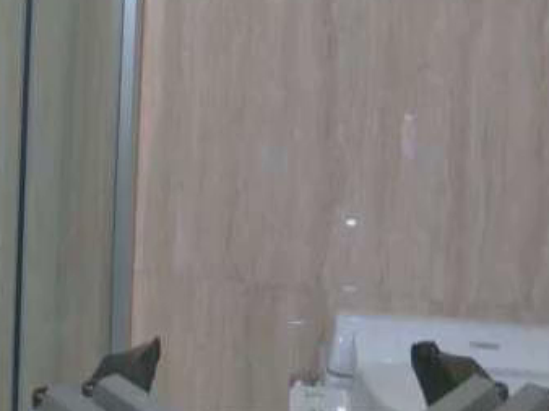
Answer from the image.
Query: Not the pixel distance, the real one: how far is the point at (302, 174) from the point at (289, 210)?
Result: 5.7 centimetres
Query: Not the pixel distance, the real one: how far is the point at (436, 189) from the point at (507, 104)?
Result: 18.3 centimetres
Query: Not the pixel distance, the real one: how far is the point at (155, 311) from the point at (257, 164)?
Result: 28.2 centimetres
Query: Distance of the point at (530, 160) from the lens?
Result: 100.5 centimetres
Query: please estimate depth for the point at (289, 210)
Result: 100.4 centimetres
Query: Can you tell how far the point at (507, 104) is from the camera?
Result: 100.8 centimetres
